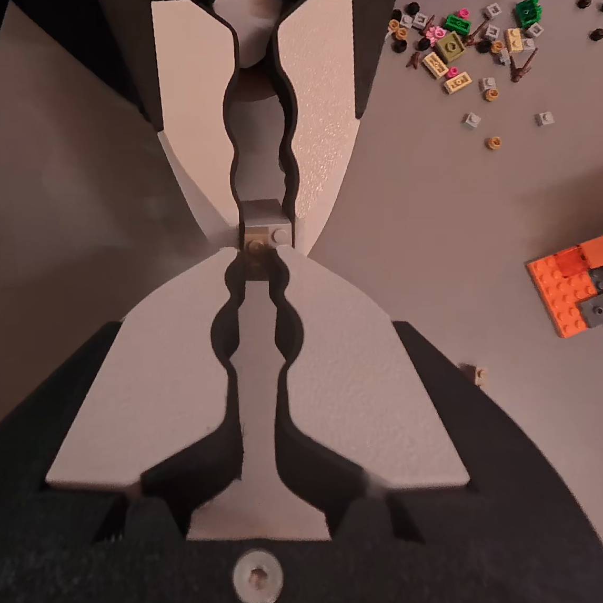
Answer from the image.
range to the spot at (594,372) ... 10.9 in
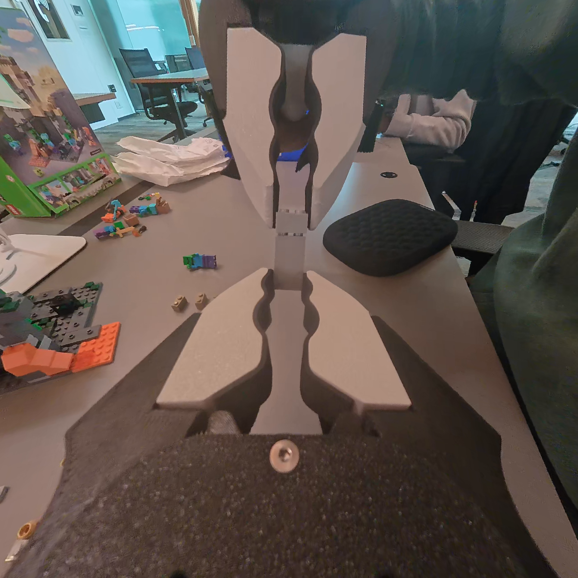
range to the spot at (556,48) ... 7.9 in
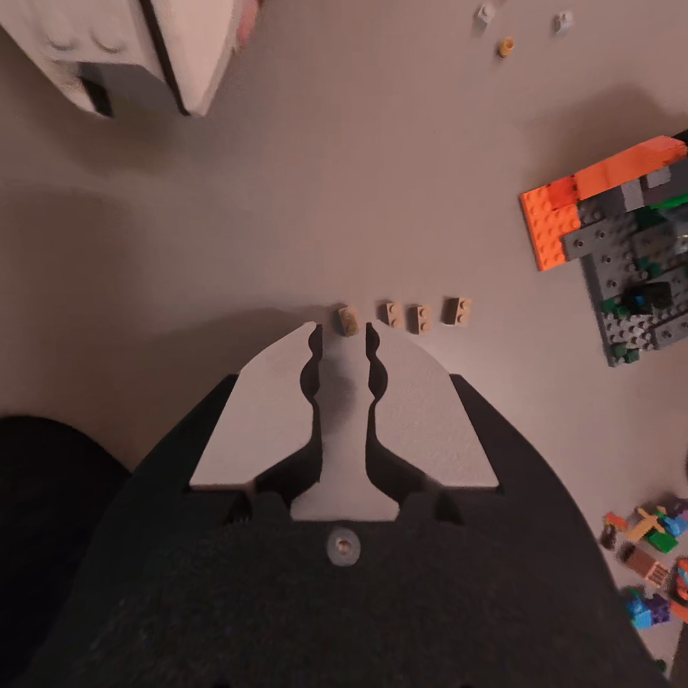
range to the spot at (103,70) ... 2.4 in
